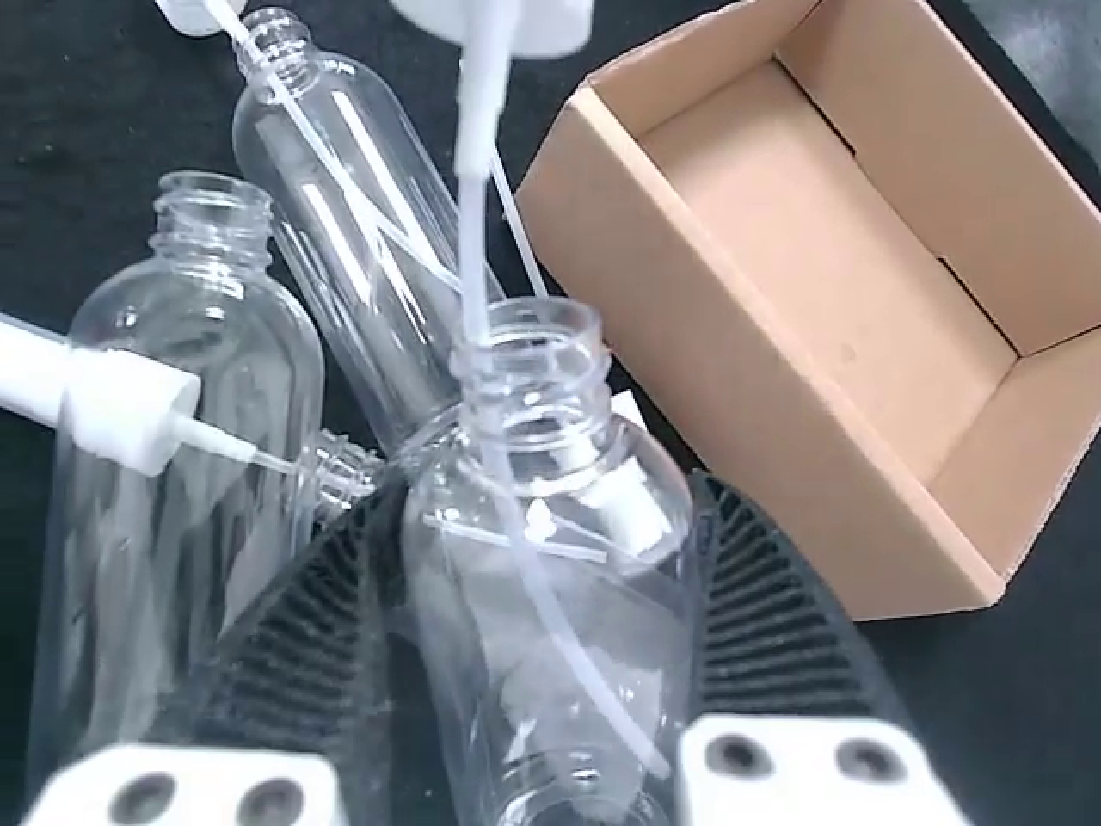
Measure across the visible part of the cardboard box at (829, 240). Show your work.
Actual span ≈ 15.7 cm
Opposite edges: (661, 36), (1051, 510)
Apparent span = √((1051 − 661)² + (510 − 36)²) = 614 px
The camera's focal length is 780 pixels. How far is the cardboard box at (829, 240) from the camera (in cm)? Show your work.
Distance = focal length × actual span / apparent span = 780 × 15.7 / 614 = 19.9 cm
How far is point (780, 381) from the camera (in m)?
0.18
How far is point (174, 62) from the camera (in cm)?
20.8
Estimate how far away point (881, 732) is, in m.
0.08
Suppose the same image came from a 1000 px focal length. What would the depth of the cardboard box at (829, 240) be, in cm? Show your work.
Distance = focal length × actual span / apparent span = 1000 × 15.7 / 614 = 25.6 cm
